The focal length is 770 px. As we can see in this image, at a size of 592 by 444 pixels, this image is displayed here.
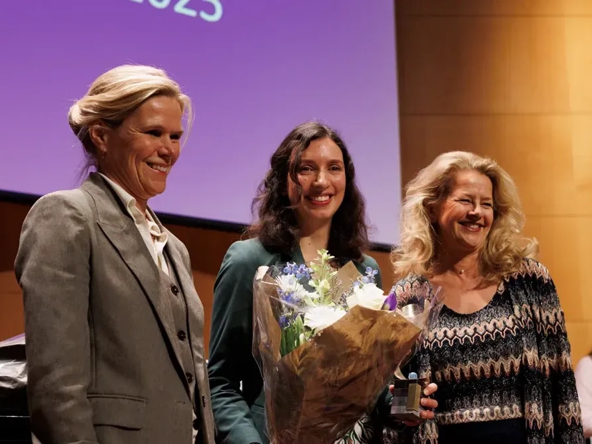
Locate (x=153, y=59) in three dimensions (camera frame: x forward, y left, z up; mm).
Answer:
(3648, 670, 764)

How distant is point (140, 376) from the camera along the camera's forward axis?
4.65 feet

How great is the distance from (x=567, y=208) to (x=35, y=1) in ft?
11.7

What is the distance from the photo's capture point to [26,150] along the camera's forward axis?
10.9 feet

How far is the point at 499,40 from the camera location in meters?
5.17

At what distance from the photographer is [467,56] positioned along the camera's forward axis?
5135 millimetres

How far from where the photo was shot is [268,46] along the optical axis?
4130 mm

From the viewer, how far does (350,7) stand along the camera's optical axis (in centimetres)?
453

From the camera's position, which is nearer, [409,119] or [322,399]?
[322,399]

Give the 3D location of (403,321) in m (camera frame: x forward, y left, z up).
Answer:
(1.47, -0.20, -0.19)

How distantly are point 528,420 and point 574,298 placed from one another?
3.14m

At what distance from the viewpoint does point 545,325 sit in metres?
2.39

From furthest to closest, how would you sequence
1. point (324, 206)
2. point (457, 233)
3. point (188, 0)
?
point (188, 0) → point (457, 233) → point (324, 206)

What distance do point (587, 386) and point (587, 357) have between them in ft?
0.68

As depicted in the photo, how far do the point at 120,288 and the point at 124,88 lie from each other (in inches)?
16.5

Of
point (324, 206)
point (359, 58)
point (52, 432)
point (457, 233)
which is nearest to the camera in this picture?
point (52, 432)

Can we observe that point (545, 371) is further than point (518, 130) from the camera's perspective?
No

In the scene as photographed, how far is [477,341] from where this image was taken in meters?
2.35

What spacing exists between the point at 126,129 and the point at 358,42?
10.4ft

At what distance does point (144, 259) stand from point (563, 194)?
4229 millimetres

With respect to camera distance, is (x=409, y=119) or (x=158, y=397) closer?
(x=158, y=397)

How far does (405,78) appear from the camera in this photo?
5.06 metres

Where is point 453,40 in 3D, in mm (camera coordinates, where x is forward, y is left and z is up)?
(5120, -1044, 1198)
